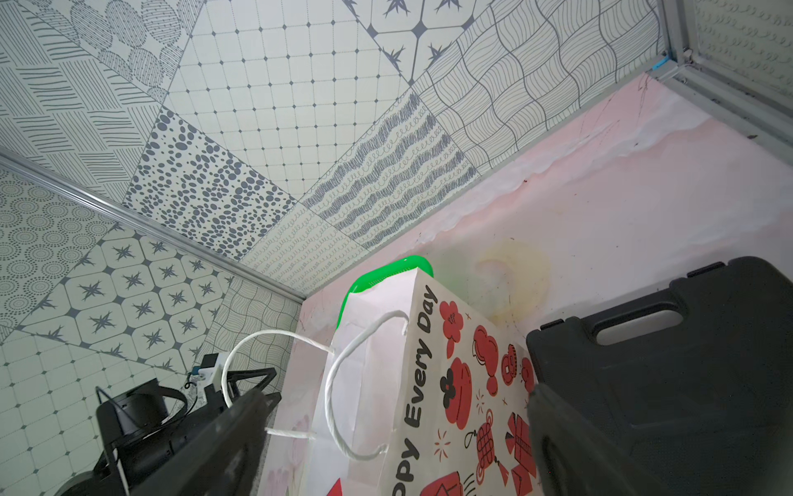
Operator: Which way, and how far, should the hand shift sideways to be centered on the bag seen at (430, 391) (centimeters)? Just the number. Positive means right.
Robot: +3.1
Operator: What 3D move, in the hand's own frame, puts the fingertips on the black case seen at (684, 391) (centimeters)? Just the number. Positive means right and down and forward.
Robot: +25.9, +13.4, +10.6
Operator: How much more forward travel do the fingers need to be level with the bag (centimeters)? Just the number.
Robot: 9.8
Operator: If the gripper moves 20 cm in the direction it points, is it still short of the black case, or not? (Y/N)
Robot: N.
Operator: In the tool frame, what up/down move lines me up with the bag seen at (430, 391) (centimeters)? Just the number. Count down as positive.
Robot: +12.6
